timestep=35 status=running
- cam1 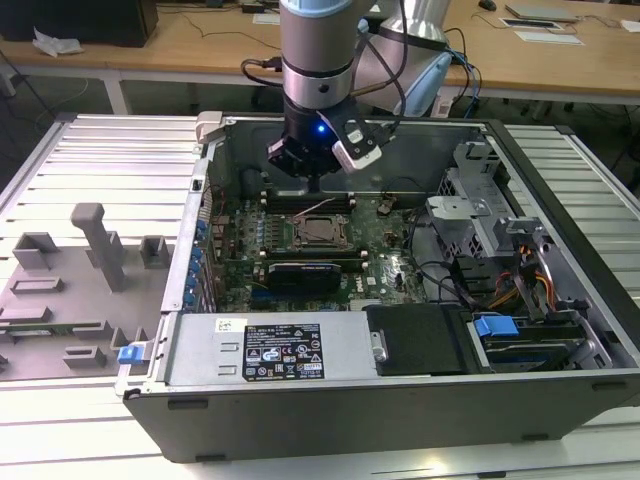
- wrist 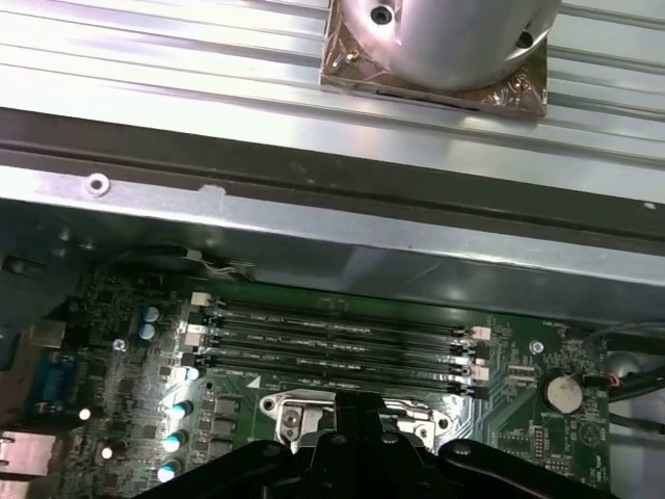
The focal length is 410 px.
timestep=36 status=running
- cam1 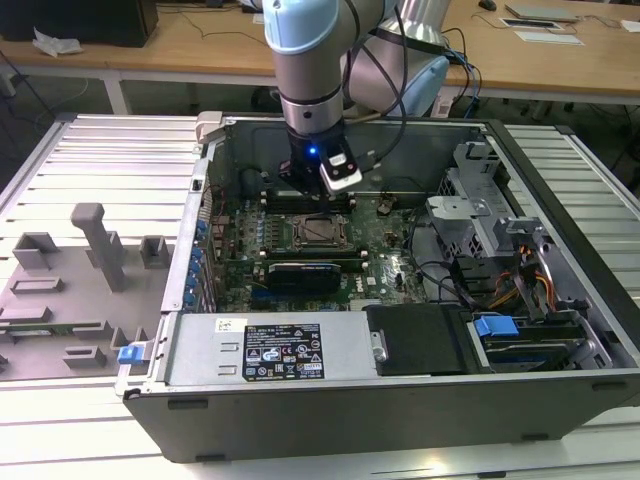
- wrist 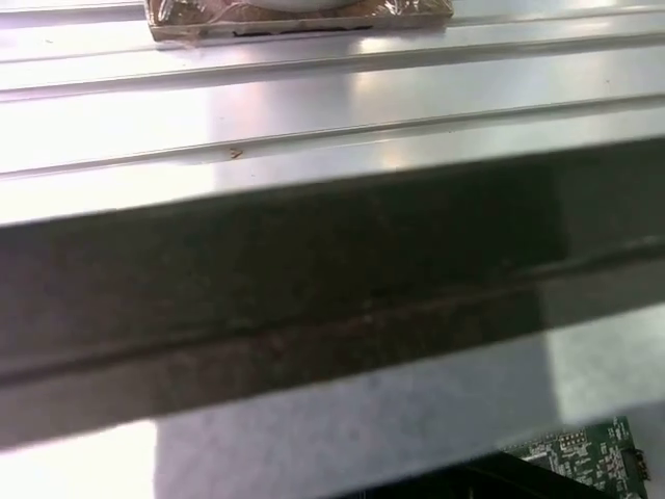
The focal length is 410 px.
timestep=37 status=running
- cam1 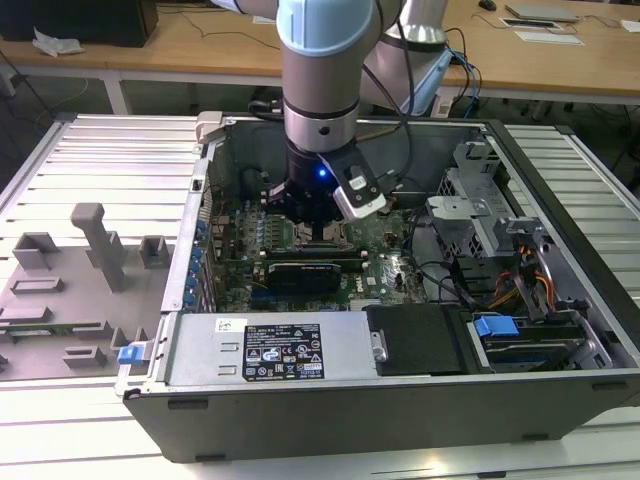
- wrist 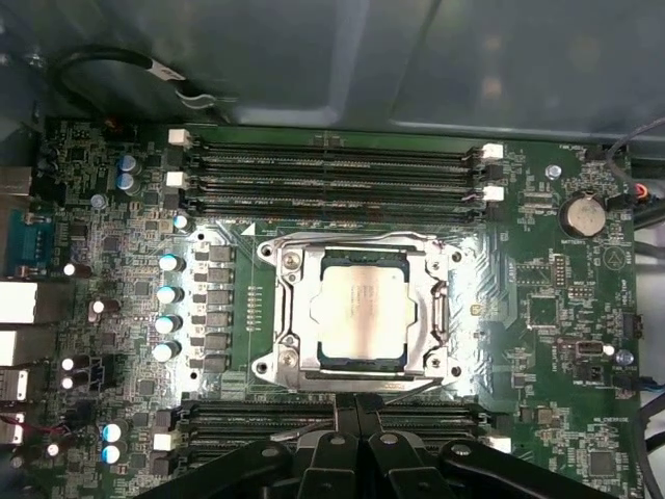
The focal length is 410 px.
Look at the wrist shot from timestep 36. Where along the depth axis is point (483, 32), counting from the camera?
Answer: About 234 millimeters
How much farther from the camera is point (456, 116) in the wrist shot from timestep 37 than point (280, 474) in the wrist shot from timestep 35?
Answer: 94 millimeters
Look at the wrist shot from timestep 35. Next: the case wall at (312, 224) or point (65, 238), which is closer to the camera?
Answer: The case wall at (312, 224)
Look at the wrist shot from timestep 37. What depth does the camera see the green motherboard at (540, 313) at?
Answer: About 207 millimeters
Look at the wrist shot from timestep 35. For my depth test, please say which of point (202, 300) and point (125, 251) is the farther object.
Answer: Point (202, 300)
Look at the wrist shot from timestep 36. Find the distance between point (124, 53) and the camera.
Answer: About 201 millimeters
